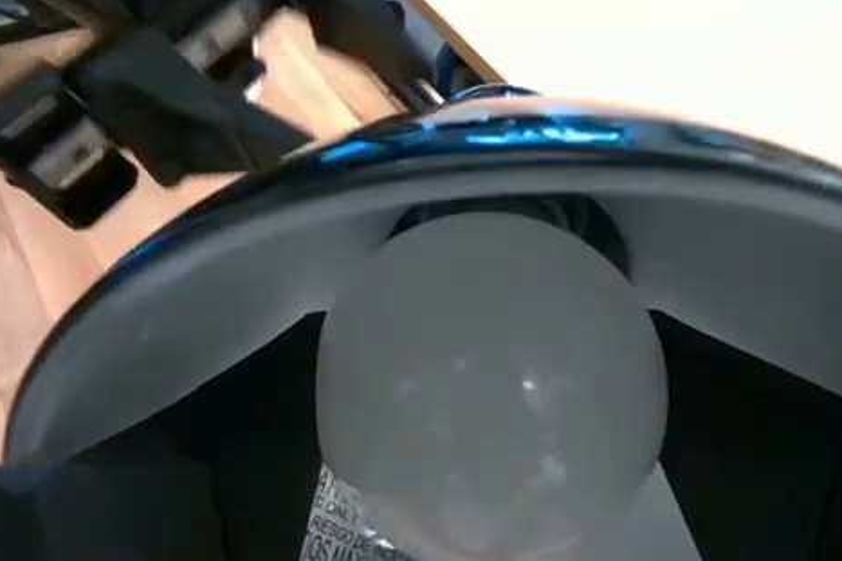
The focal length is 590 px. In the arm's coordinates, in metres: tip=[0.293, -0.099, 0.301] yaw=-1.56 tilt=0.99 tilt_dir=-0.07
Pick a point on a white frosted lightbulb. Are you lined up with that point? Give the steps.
White frosted lightbulb: pixel (475, 365)
Where the gripper would land if it went straight down: (487, 339)
Offset right in the picture ≈ -0.006 m
Offset up in the picture ≈ -0.014 m
Picture right, in the arm's axes = (cos(yaw), sin(yaw)) = (cos(-1.56), sin(-1.56)) = (0.011, -1.000)
Picture up, in the arm's axes = (-sin(yaw), cos(yaw)) = (1.000, 0.011)
Move = offset right · picture right + offset up · picture up = -0.006 · (0.011, -1.000) + (-0.014) · (1.000, 0.011) = (-0.014, 0.006) m
Goal = tip + move = (0.293, -0.099) + (-0.014, 0.006) = (0.279, -0.093) m
Length of the move = √((-0.014)² + 0.006²) = 0.015 m
Lined up (within 0.02 m)? 0.015 < 0.02, so yes
